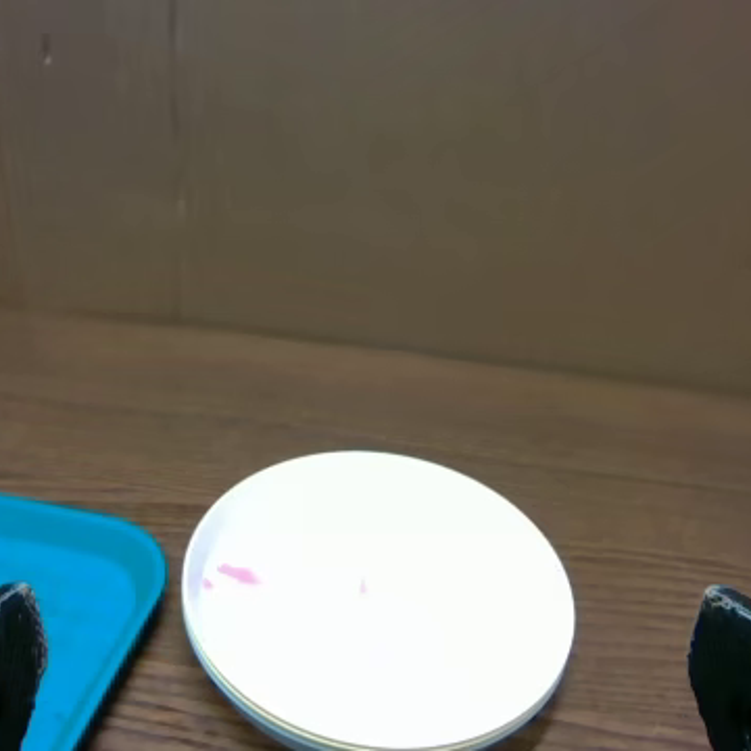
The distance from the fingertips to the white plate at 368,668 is 21.9 cm.
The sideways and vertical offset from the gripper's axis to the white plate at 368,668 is 0.1 cm right and 16.7 cm down.
